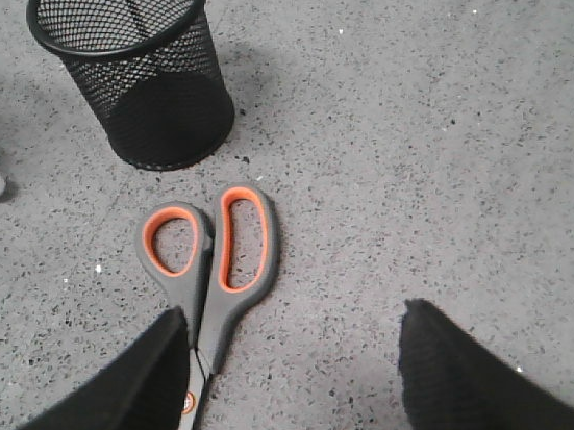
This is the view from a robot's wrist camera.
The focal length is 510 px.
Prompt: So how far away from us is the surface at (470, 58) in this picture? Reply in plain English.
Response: Seen from the camera, the surface at (470, 58) lies at a depth of 34.0 cm.

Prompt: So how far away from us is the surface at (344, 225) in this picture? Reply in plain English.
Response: Seen from the camera, the surface at (344, 225) lies at a depth of 28.5 cm.

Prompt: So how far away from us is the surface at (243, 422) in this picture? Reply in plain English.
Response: Seen from the camera, the surface at (243, 422) lies at a depth of 23.9 cm.

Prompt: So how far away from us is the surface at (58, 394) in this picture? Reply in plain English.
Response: Seen from the camera, the surface at (58, 394) lies at a depth of 25.4 cm.

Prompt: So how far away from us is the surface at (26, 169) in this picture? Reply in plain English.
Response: Seen from the camera, the surface at (26, 169) lies at a depth of 32.8 cm.

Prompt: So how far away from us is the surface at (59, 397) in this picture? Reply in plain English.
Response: Seen from the camera, the surface at (59, 397) lies at a depth of 25.3 cm.

